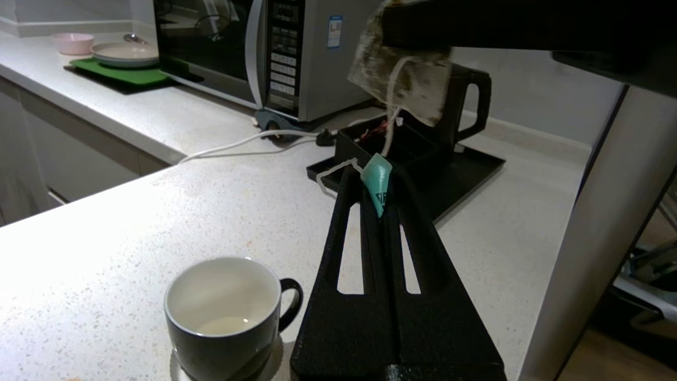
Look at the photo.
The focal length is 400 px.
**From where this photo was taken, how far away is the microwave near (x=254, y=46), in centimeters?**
81.6 centimeters

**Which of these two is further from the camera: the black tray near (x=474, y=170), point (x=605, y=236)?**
point (x=605, y=236)

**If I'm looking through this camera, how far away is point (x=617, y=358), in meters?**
1.504 meters

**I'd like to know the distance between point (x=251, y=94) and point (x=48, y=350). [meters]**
0.648 meters

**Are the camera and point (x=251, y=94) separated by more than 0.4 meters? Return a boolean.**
true

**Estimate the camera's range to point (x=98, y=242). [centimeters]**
50.2 centimeters

